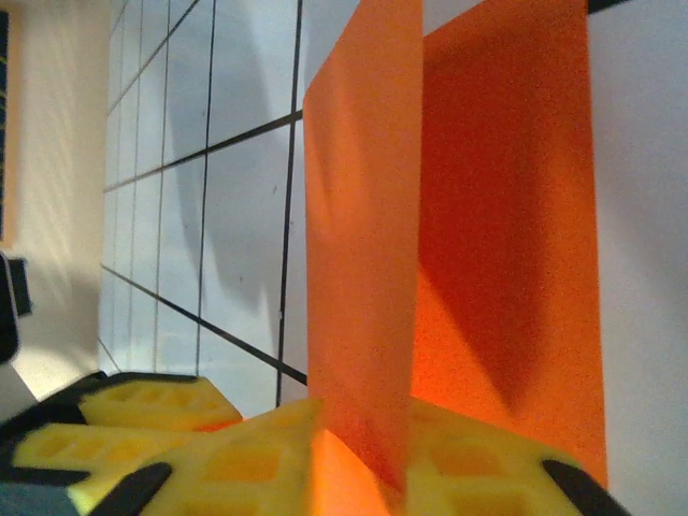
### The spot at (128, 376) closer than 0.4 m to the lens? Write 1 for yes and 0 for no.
1

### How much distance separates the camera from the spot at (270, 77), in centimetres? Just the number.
18.5

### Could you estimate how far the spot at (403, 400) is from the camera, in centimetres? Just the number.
6.9

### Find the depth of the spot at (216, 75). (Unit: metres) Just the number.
0.237

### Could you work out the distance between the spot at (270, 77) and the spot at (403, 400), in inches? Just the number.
6.3

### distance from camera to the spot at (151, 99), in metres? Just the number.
0.364

